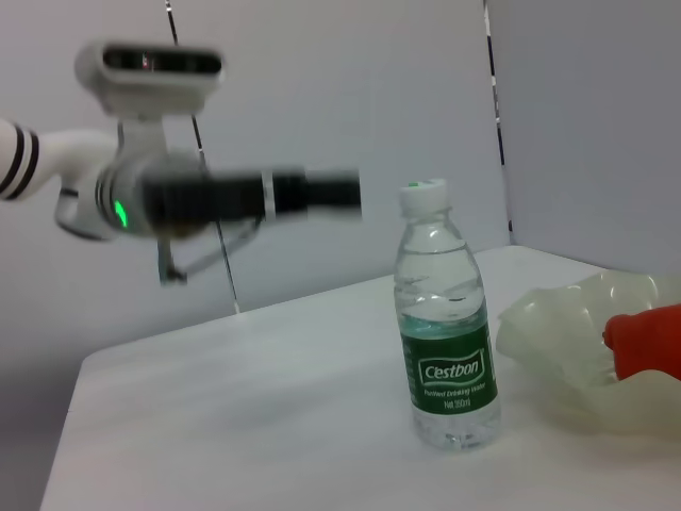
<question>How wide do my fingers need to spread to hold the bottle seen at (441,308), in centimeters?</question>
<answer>Just about 5.7 cm.</answer>
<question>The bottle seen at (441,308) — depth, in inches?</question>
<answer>16.0 in from the camera.</answer>
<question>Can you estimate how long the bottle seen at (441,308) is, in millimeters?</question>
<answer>Around 180 mm, longest side.</answer>
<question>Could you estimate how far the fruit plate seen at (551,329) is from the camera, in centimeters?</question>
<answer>Looks like 52.7 cm.</answer>
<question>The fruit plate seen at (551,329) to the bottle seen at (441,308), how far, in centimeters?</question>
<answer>Around 16.4 cm, point to point.</answer>
